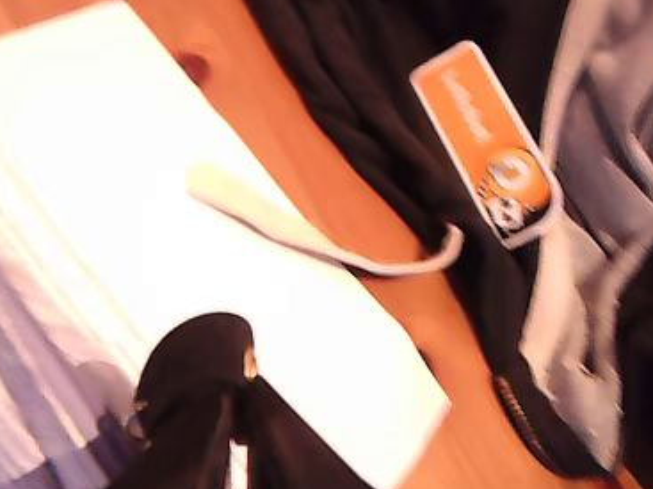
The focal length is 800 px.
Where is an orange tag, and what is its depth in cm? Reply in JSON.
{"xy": [490, 148], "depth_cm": 39.3}
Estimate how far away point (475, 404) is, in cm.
32.7
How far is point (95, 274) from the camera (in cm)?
26.4
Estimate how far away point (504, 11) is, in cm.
39.6
